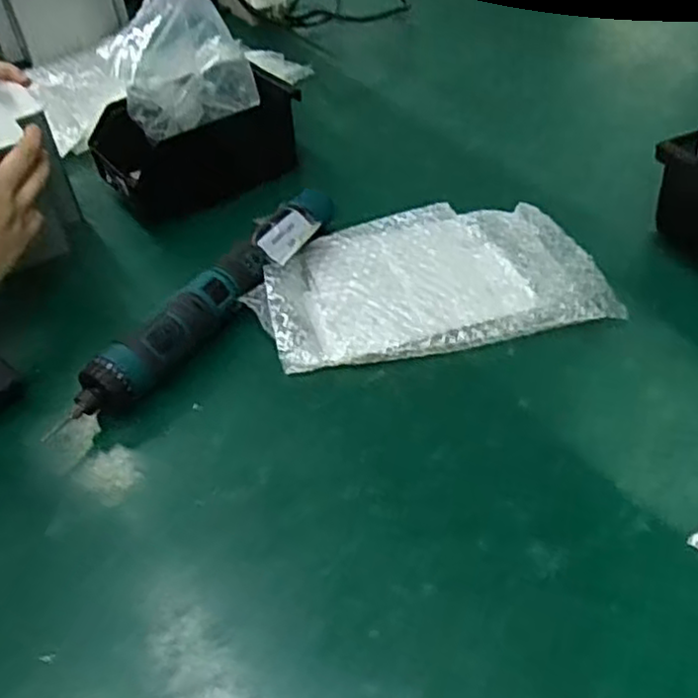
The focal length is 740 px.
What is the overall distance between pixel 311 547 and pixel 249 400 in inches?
4.74

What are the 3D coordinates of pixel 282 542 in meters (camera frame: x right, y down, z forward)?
(-0.039, 0.112, 0.431)

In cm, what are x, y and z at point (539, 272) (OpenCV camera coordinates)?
(14.4, -5.8, 56.3)

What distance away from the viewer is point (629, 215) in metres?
0.633

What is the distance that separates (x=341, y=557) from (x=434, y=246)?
278mm

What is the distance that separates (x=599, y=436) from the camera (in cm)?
46.7

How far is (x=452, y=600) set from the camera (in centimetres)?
39.2

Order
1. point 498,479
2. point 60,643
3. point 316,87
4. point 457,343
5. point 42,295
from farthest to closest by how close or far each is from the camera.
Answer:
point 316,87
point 42,295
point 457,343
point 498,479
point 60,643

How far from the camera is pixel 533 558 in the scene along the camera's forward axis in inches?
16.04

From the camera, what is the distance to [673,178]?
564mm

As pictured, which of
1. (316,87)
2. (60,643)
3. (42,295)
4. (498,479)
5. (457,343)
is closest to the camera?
(60,643)

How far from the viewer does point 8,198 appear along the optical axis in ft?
1.747

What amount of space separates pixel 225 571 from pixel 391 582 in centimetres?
9.3

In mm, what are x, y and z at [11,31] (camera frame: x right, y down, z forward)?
(-437, -411, 963)

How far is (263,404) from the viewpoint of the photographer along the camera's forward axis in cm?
50.4

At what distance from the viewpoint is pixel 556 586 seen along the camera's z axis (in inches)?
15.51

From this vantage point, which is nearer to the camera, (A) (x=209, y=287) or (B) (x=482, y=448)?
(B) (x=482, y=448)

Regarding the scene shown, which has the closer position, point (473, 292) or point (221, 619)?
point (221, 619)

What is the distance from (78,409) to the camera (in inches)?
19.02

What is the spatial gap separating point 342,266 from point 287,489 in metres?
0.201

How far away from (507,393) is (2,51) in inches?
33.38

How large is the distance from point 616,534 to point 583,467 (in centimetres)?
5.0

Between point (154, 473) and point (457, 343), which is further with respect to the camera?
point (457, 343)
